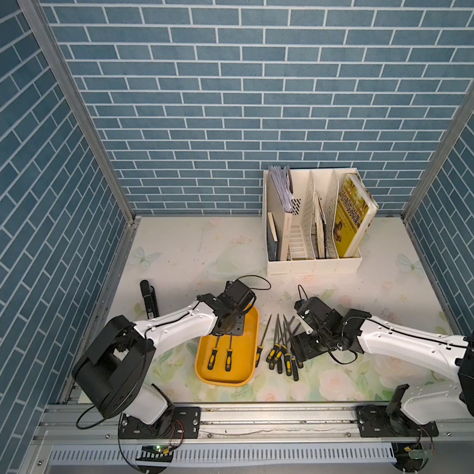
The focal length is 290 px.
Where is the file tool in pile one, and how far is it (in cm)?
(276, 348), 86.7 cm
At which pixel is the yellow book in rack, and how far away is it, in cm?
(357, 209), 93.8 cm
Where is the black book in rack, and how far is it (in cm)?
(273, 247), 93.3 cm
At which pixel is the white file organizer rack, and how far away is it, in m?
(313, 217), 0.932 m
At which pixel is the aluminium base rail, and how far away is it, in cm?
(298, 433), 74.1 cm
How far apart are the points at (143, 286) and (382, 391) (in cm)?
78.3
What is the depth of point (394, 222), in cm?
123.9
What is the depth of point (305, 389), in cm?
81.1
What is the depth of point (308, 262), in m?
0.992
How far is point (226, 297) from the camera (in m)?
0.710
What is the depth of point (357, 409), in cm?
76.9
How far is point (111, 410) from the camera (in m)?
0.435
